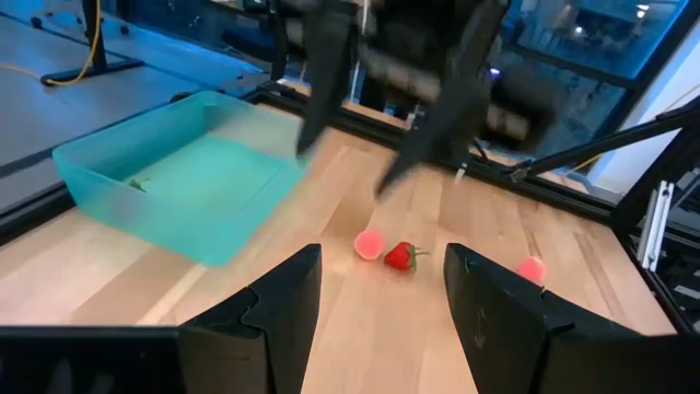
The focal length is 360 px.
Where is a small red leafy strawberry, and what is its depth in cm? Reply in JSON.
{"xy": [399, 258], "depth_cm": 40.5}
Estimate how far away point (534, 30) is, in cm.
287.5
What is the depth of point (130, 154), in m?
0.411
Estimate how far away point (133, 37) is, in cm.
331.3
